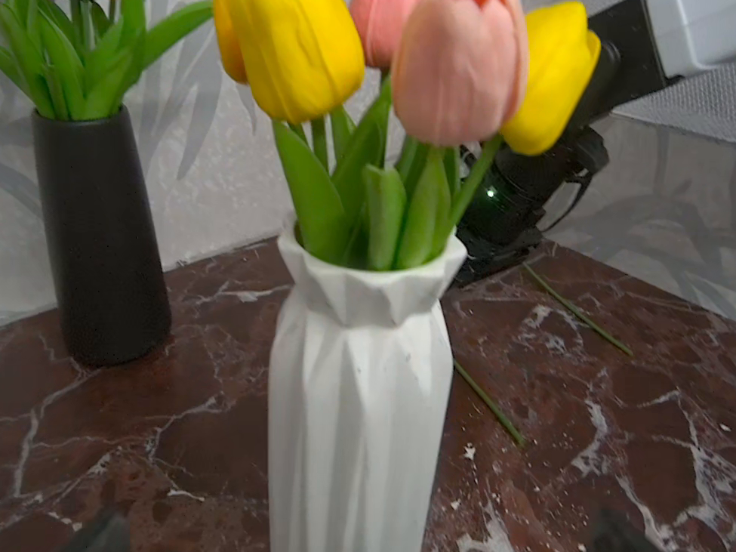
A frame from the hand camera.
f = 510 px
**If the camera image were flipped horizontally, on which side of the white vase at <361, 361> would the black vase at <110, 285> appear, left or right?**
Right.

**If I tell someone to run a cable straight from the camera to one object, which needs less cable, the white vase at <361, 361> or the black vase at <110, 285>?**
The white vase.

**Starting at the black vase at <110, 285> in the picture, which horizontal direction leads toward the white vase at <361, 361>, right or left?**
Right.

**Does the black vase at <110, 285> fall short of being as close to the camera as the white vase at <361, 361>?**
Yes.

